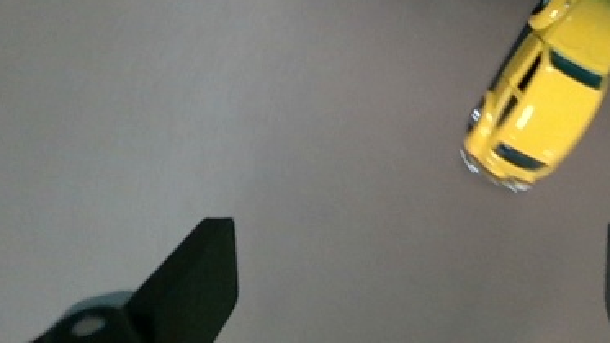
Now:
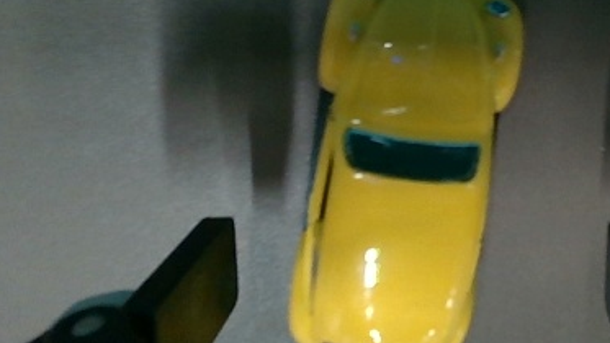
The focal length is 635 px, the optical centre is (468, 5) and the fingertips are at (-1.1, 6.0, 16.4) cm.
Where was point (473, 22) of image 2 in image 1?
out of view
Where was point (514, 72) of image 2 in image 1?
out of view
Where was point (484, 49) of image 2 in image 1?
out of view
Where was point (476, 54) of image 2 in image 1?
out of view
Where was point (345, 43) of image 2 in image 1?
[562, 10]
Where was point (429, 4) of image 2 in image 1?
[600, 4]
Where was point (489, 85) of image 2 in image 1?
out of view
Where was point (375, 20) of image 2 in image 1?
[578, 4]
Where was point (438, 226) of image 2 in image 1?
[577, 104]
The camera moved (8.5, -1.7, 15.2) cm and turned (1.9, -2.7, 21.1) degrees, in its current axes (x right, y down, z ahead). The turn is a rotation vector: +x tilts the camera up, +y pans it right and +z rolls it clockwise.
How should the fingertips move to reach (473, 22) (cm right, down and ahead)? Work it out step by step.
Match in image 1: out of view, so can't triangulate
Depth by eye ≈ 14.9 cm
Right of the camera = (x − centre x) × depth ÷ focal length = (473 − 468) × 14.9 ÷ 635 = 0.1 cm
Down from the camera = (y − centre y) × depth ÷ focal length = (22 − 5) × 14.9 ÷ 635 = 0.4 cm
Offset = (right, down, depth) − fingertips = (0.1, 0.4, 14.9) − (-1.1, 6.0, 16.4) = (1.2, -5.6, -1.5) cm
Is that point where the fingertips would close? no
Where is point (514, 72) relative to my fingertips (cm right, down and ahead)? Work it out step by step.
Match in image 1: out of view, so can't triangulate
Depth by eye ≈ 15.5 cm
Right of the camera = (x − centre x) × depth ÷ focal length = (514 − 468) × 15.5 ÷ 635 = 1.1 cm
Down from the camera = (y − centre y) × depth ÷ focal length = (72 − 5) × 15.5 ÷ 635 = 1.6 cm
Offset = (right, down, depth) − fingertips = (1.1, 1.6, 15.5) − (-1.1, 6.0, 16.4) = (2.2, -4.4, -0.9) cm
Is that point where the fingertips would close? no
